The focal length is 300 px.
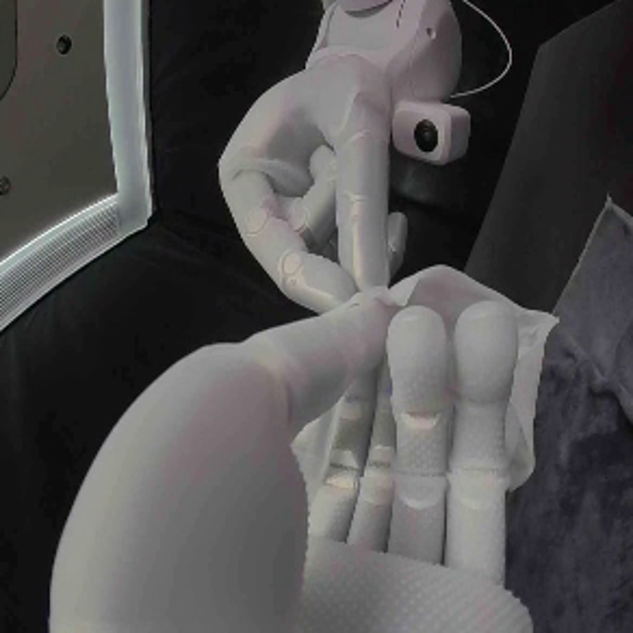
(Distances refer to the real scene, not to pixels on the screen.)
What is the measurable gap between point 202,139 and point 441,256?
1090 millimetres

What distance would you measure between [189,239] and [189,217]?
0.113 metres

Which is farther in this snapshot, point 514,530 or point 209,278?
point 209,278

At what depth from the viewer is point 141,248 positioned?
1345 mm

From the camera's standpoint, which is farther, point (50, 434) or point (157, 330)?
point (157, 330)

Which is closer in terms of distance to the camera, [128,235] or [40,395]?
[40,395]

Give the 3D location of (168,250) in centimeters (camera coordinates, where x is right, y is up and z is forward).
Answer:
(-71.7, 28.7, 134.5)

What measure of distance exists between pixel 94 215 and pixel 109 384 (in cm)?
85.5

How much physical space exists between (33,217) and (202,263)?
83.6 cm

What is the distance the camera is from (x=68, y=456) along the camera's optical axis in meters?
0.614

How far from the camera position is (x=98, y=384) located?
0.795 metres

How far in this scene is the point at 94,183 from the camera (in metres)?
1.187

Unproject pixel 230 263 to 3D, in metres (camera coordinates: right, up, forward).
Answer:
(-0.380, 0.200, 1.301)

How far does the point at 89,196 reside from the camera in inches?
46.52

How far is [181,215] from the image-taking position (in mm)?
1495

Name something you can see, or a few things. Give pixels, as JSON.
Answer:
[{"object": "folded sheet", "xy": [527, 380]}]

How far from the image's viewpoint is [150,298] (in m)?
1.100

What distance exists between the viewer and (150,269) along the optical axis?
48.30 inches
